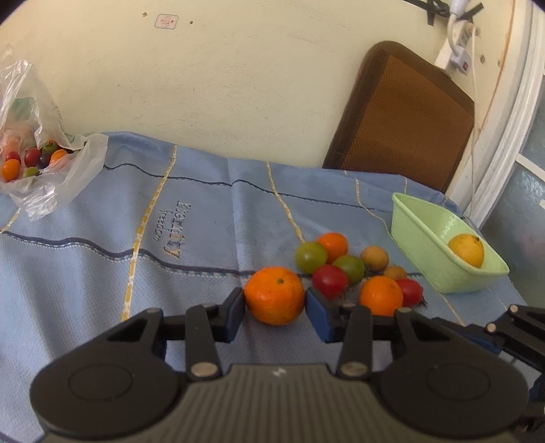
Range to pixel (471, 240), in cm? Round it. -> Roughly 28 cm.
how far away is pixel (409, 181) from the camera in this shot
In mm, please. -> Roughly 501 mm.
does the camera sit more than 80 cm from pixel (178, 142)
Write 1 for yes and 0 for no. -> 0
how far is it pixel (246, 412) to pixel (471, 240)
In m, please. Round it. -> Roughly 0.36 m.
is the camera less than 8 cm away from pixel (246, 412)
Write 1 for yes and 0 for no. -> 1
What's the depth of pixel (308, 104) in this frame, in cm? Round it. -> Roughly 38 cm.
